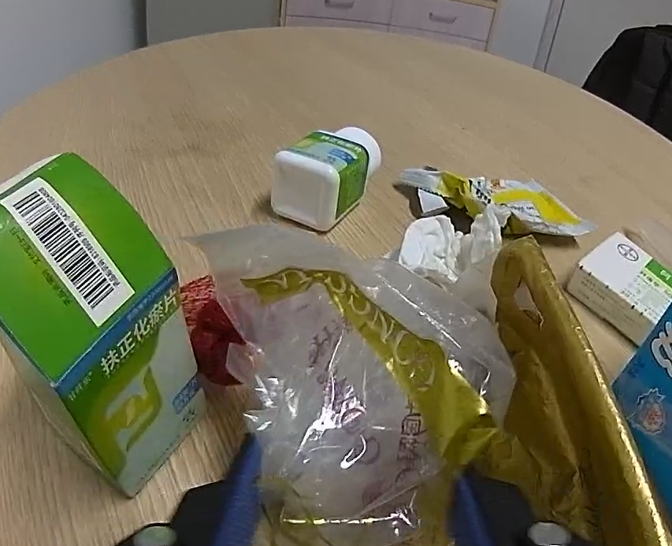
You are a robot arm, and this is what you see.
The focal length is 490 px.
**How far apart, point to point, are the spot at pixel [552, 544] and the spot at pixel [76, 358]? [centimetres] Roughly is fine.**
11

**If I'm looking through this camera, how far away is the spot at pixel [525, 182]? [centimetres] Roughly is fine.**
33

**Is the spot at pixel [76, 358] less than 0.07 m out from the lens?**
no

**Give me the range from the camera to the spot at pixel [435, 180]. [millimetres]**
289

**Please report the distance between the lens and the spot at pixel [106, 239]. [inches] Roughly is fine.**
4

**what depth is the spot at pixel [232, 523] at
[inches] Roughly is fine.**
3

